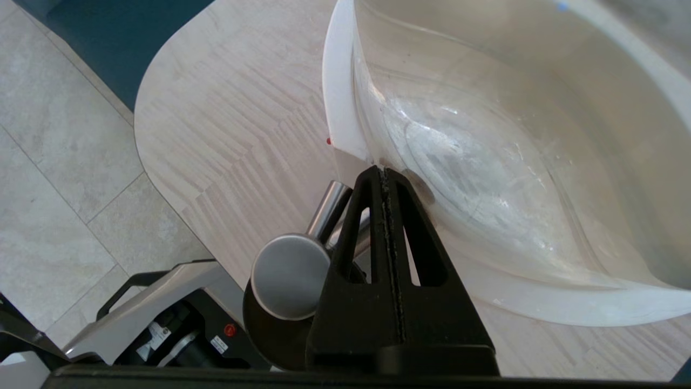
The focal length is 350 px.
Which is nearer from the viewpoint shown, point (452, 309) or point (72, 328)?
point (452, 309)

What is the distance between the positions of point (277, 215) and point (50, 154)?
1396 millimetres

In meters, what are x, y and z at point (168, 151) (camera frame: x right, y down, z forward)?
(-0.210, -0.052, 0.409)

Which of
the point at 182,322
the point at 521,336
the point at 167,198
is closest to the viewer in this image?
the point at 521,336

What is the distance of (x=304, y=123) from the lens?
401 mm

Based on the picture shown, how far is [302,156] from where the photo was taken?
392mm

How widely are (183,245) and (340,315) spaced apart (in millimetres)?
1235

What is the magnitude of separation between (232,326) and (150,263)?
19.33 inches

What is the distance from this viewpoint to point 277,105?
1.341 feet

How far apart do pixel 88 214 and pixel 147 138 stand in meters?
1.072

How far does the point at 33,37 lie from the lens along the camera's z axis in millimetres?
1419

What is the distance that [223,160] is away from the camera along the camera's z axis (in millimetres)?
400

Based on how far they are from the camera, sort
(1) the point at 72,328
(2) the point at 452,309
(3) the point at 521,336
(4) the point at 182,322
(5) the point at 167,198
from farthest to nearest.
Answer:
(1) the point at 72,328, (4) the point at 182,322, (5) the point at 167,198, (3) the point at 521,336, (2) the point at 452,309

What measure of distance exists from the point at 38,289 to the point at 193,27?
127.1 cm

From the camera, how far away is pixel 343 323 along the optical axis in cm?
7.4

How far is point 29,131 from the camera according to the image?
4.350 feet

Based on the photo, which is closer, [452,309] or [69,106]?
[452,309]

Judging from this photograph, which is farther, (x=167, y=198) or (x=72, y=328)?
(x=72, y=328)

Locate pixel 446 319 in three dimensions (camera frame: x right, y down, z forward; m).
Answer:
(0.022, 0.027, 0.075)

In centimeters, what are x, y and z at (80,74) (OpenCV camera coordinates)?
(-105.1, -47.8, 136.1)

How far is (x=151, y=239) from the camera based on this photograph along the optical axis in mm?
1188

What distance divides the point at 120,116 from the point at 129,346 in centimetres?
84.7

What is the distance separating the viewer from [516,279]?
150 millimetres
